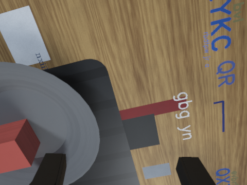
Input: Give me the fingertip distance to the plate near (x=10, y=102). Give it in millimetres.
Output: approx. 129 millimetres
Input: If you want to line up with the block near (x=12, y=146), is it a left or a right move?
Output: left
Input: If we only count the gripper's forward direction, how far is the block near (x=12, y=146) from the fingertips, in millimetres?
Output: approx. 54 millimetres
